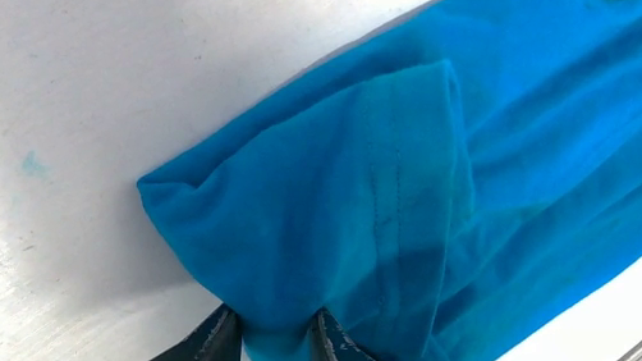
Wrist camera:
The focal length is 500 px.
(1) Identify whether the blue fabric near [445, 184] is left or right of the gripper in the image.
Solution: Right.
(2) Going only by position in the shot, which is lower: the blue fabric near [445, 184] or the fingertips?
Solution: The fingertips.
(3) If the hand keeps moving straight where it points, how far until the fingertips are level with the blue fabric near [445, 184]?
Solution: Approx. 30 mm.
